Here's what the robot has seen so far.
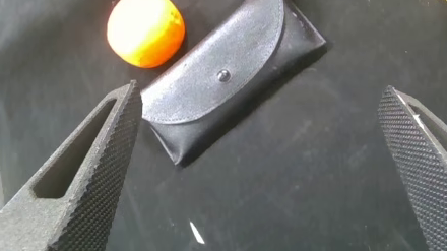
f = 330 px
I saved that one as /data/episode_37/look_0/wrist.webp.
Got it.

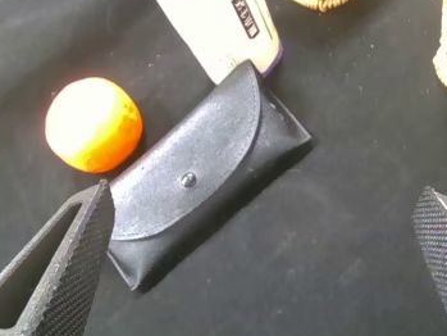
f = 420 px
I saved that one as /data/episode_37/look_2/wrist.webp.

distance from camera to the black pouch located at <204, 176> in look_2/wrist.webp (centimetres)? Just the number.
27.4
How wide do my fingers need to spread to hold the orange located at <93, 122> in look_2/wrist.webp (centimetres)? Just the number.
7.4
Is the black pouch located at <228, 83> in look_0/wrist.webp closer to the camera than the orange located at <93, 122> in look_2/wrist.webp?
yes
